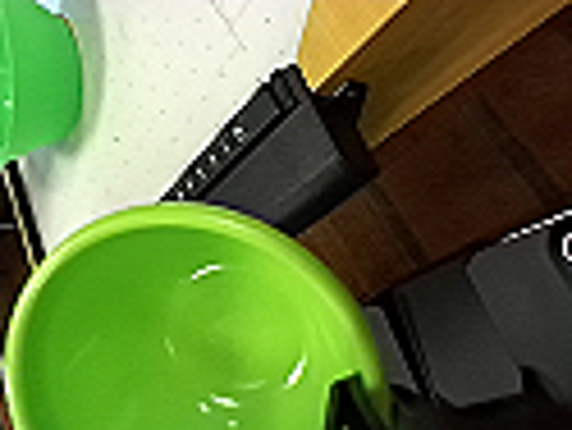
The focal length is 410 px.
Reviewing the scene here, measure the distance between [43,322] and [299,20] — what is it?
0.661 feet

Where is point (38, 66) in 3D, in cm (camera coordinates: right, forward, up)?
(-22.8, 39.7, 13.8)

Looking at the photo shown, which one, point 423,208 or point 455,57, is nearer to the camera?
point 455,57

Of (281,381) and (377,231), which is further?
(377,231)

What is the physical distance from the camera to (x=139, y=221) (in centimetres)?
15.2

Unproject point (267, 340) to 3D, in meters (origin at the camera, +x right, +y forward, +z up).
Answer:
(-0.007, 0.174, -0.053)

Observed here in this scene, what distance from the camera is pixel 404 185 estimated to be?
1034mm

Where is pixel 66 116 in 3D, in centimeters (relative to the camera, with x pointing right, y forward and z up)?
(-23.0, 44.9, 10.4)

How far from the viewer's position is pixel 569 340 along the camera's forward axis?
567 millimetres

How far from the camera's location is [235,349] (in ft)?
0.598

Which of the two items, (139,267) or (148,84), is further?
(148,84)

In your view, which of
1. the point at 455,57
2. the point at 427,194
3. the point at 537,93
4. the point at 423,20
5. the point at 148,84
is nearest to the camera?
the point at 423,20

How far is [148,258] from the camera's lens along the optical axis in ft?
0.551

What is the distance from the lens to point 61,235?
549 millimetres

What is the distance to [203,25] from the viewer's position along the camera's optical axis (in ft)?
0.990

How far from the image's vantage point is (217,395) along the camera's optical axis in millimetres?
187

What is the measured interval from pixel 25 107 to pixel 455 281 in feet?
2.204

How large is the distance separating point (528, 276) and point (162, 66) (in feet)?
1.872

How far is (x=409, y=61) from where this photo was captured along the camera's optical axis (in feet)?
0.775

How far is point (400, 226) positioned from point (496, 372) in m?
0.456

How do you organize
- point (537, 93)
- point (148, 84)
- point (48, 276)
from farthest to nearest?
point (537, 93), point (148, 84), point (48, 276)

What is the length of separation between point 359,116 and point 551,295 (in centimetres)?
48.9

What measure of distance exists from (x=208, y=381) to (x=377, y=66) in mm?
183
